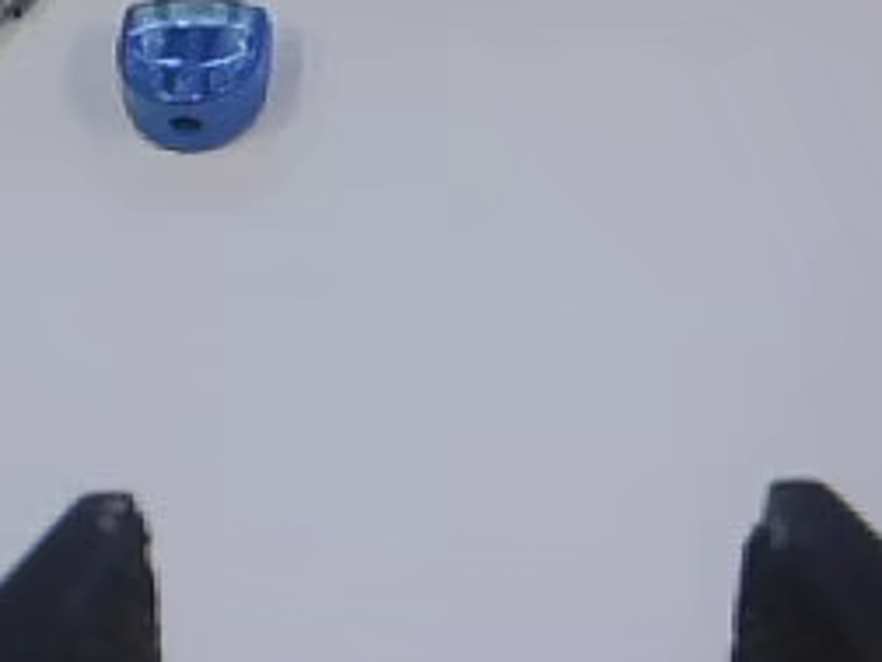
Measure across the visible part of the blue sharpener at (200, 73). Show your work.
Actual size ≈ 3.6 cm
Endpoints: (120, 73), (271, 73)
Size in the image = 271 − 120 = 151 px
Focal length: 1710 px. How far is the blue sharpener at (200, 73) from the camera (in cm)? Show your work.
Distance = focal length × actual size ÷ size in the image = 1710 × 3.6 ÷ 151 = 40.8 cm
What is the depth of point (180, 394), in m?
0.381
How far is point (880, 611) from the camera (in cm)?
9.7
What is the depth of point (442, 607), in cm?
35.1
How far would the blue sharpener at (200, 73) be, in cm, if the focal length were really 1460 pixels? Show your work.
Distance = focal length × actual size ÷ size in the image = 1460 × 3.6 ÷ 151 = 34.8 cm
